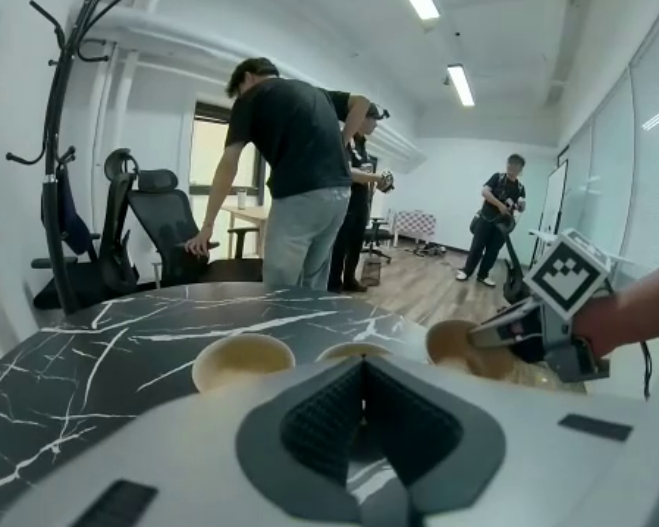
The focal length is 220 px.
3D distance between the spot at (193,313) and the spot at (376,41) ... 3.80 m
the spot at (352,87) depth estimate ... 2.65 m
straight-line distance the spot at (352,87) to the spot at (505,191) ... 2.57 m
